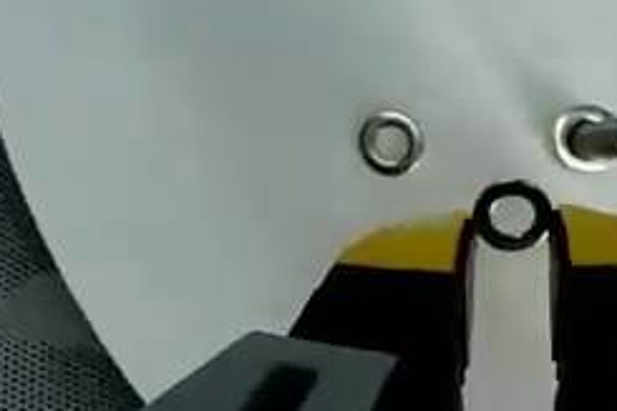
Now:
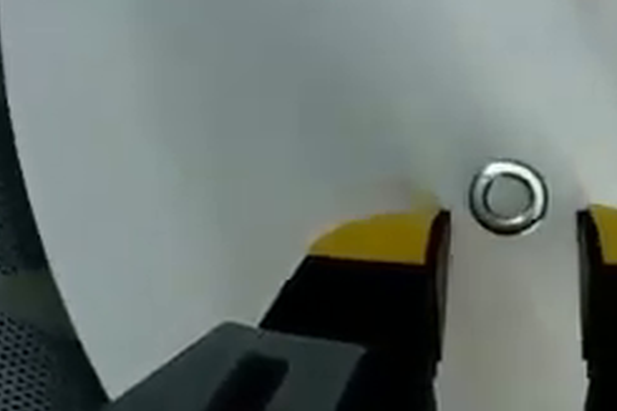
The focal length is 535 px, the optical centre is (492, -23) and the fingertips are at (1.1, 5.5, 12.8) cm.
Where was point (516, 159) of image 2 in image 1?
[397, 110]
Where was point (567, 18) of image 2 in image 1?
out of view
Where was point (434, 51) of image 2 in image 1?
[322, 26]
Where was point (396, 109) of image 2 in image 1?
[298, 79]
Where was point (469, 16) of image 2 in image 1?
out of view
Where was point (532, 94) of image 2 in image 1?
[406, 55]
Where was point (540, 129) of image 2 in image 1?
[417, 84]
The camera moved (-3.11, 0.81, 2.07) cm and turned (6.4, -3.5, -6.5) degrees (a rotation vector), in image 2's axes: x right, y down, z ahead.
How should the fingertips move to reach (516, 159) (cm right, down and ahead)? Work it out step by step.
Same point in image 1: (397, 110)
Lens distortion: small
With the camera's turn undone = (397, 110) rotated by (-6.4, 3.5, 6.5) degrees = (410, 164)
Disparity in x = 410 - 516 = -106 px
Pixels from centre = 410 - 492 = -82 px
Depth = (focal length * move right - pixels from centre * move ahead) / disparity = (535 * (-3.11) - (-82) * 2.07) / (-106) = (-1663.85 - (-169.74)) / (-106) = -1494.11 / (-106) = 14.1 cm
Right of the camera ~ 0.7 cm
Down from the camera ~ 5.0 cm
Offset = (right, down, depth) - fingertips = (0.7, 5.0, 14.1) - (1.1, 5.5, 12.8) = (-0.4, -0.5, 1.3) cm
Would the fingertips close on that exact spot? maybe
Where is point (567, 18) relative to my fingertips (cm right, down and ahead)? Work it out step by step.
Same point in image 1: out of view, so can't triangulate
Estimated depth ~ 14.9 cm
Right of the camera = (x - centre x) * depth / focal length = (567 - 492) * 14.9 / 535 = 2.1 cm
Down from the camera = (y - centre y) * depth / focal length = (18 - (-23)) * 14.9 / 535 = 1.1 cm
Offset = (right, down, depth) - fingertips = (2.1, 1.1, 14.9) - (1.1, 5.5, 12.8) = (1.0, -4.4, 2.1) cm
Would the fingertips close on that exact spot? no
